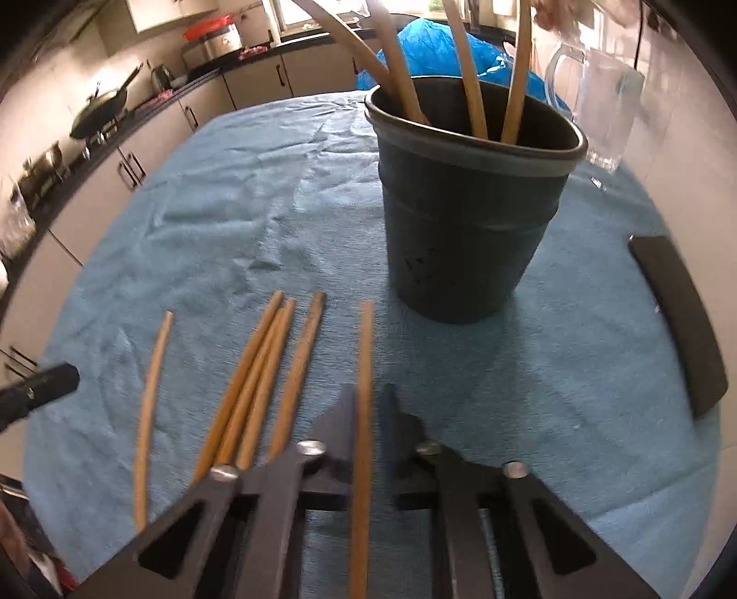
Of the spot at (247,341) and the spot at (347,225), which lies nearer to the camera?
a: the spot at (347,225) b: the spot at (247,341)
b
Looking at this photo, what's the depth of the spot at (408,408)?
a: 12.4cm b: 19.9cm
a
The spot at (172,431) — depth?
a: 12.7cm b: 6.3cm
a
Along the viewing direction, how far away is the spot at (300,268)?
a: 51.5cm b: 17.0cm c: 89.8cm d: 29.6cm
b
